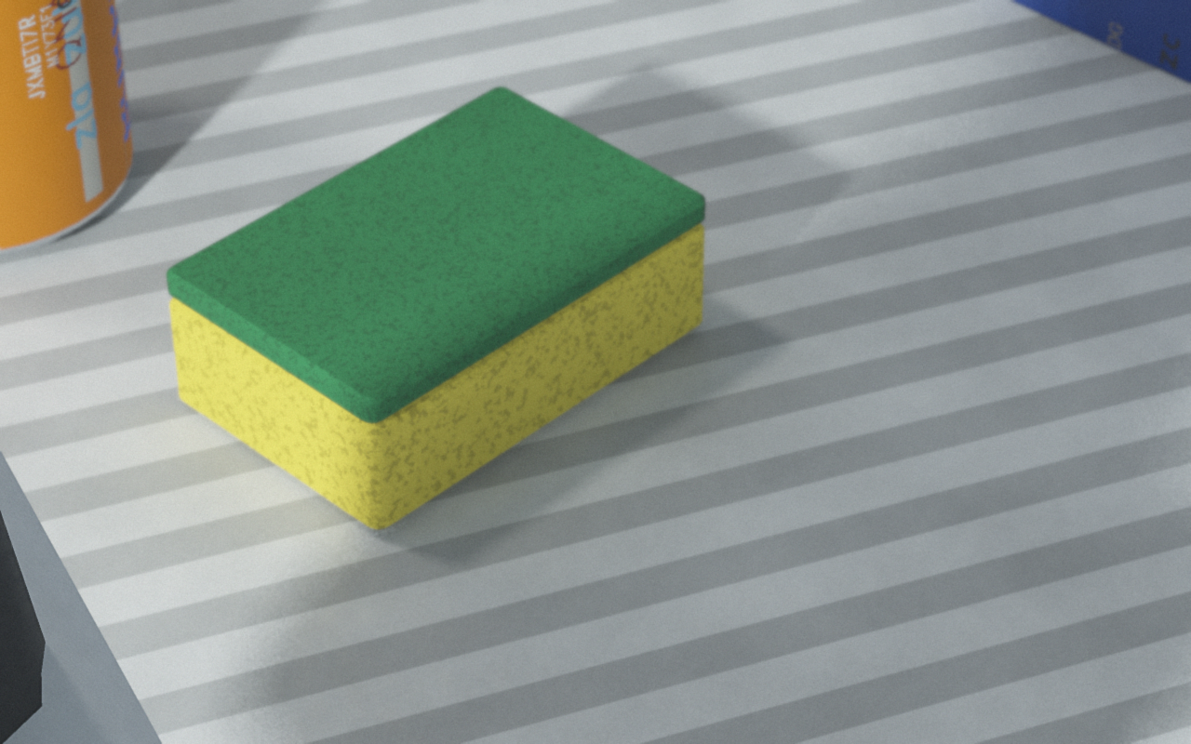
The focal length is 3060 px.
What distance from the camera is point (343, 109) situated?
2.185 ft

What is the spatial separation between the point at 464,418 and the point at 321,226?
0.049 metres

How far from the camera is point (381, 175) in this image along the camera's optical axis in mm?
590

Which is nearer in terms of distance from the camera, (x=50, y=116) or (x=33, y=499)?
(x=33, y=499)

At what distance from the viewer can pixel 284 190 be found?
0.642 meters

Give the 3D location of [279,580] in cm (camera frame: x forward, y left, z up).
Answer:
(54.7, 5.6, -3.7)

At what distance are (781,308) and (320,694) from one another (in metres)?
0.138

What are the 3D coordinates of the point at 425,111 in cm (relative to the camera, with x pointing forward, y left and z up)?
(66.5, 3.7, 5.7)

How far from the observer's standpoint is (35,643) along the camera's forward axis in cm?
32.5

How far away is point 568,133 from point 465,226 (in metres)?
0.037

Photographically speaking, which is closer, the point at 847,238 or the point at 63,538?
the point at 63,538

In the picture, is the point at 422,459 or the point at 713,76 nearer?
the point at 422,459

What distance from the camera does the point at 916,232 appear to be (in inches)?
24.81

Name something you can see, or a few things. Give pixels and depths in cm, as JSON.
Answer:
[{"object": "sponge", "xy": [436, 302], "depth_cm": 55.9}]

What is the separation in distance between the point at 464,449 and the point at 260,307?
1.80 inches

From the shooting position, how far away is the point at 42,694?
32.1 centimetres

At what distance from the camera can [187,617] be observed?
0.539m

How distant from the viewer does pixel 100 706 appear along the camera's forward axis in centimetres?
33.0
